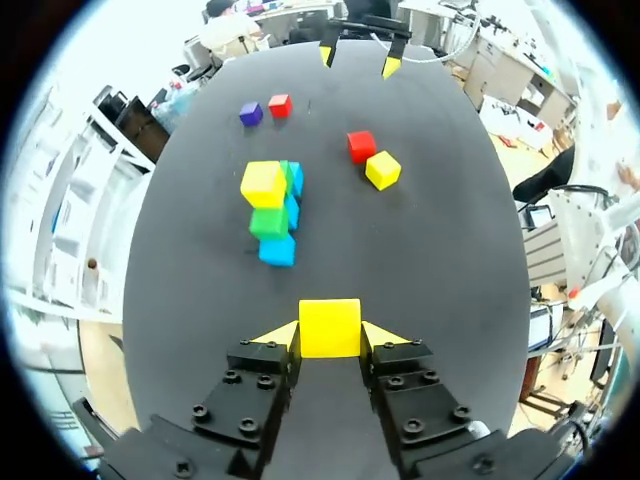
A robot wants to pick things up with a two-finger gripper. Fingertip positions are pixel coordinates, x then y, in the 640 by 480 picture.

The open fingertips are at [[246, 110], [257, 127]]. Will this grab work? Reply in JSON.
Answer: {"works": true}

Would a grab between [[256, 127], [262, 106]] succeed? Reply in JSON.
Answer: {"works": true}

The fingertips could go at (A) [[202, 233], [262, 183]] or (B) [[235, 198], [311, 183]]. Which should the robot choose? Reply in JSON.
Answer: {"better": "B", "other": "finger_hits_object"}

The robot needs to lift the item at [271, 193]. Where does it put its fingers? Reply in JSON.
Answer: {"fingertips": [[237, 219], [305, 171]]}

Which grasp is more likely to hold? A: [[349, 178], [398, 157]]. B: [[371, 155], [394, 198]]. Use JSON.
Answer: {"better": "A", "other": "blocked"}

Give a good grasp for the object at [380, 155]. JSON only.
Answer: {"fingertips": [[361, 190], [400, 162]]}

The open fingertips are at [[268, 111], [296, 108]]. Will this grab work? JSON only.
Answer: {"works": true}

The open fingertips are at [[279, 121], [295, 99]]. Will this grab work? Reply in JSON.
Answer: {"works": true}

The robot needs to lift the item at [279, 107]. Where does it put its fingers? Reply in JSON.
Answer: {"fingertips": [[268, 111], [296, 107]]}

